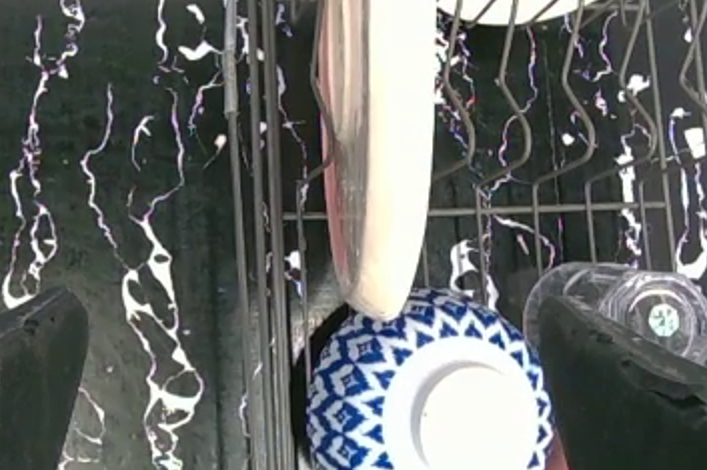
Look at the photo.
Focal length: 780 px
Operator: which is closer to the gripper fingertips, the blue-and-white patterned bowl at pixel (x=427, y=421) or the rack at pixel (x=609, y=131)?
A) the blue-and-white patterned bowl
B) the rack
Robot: A)
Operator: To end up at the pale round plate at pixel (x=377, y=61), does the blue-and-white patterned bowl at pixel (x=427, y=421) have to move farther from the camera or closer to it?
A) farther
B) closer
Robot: B)
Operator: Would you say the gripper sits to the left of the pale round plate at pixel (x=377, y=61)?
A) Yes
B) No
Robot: A)
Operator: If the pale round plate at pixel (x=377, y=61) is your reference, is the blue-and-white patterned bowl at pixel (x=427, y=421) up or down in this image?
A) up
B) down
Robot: B)
